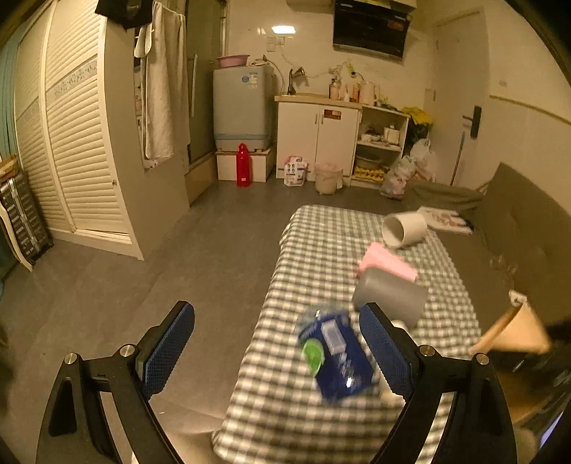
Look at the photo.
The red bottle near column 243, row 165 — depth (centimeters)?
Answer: 186.9 centimetres
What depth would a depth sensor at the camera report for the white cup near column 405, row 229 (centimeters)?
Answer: 42.3 centimetres
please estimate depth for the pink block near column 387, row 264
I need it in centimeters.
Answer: 33.2 centimetres
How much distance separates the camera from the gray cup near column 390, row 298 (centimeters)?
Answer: 27.0 centimetres
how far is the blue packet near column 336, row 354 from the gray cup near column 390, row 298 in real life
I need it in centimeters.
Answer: 12.2 centimetres
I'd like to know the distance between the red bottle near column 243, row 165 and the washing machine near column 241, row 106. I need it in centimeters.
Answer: 53.1 centimetres
